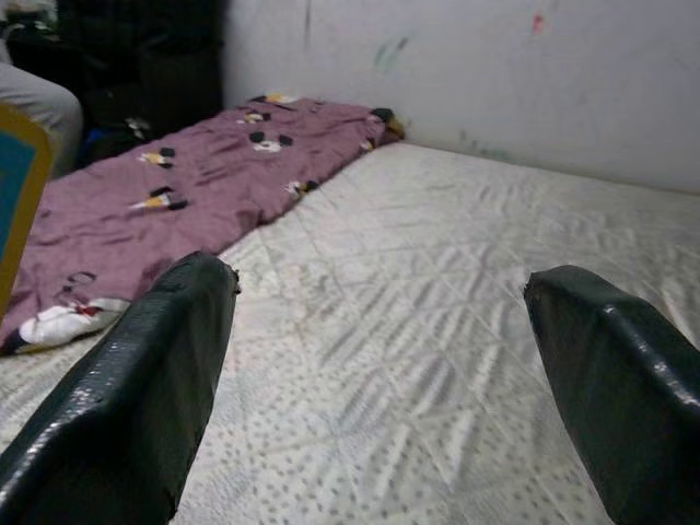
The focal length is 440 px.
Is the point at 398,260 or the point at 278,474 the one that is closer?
the point at 278,474

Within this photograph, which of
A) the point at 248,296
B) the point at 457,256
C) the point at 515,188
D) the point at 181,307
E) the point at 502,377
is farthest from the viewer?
the point at 515,188

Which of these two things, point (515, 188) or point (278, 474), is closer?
point (278, 474)

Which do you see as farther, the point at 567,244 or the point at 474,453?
the point at 567,244

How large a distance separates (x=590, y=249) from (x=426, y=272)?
14.38 inches

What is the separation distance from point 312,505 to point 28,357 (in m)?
0.434

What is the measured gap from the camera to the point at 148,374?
0.199 feet

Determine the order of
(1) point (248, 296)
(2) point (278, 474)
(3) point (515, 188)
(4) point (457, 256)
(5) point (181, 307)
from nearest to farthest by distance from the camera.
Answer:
(5) point (181, 307) < (2) point (278, 474) < (1) point (248, 296) < (4) point (457, 256) < (3) point (515, 188)

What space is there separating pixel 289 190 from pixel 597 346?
0.995 metres

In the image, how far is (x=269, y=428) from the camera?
0.514 metres

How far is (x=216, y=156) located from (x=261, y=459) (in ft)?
3.032

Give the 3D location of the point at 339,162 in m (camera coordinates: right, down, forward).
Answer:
(-0.029, -0.270, 1.235)

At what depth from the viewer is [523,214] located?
1.024m

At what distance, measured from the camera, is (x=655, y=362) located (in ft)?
0.207

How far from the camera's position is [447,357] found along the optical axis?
0.625 meters

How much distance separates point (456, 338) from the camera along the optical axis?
0.657 meters

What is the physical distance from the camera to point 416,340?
651 mm

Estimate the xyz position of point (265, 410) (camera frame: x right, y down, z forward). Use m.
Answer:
(-0.102, 0.180, 0.535)

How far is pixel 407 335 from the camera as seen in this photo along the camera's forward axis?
0.659 metres

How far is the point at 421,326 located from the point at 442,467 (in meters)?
0.232

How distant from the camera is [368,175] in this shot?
1.194 meters

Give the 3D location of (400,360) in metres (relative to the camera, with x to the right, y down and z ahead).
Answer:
(0.070, 0.138, 0.614)

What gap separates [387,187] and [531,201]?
353 millimetres
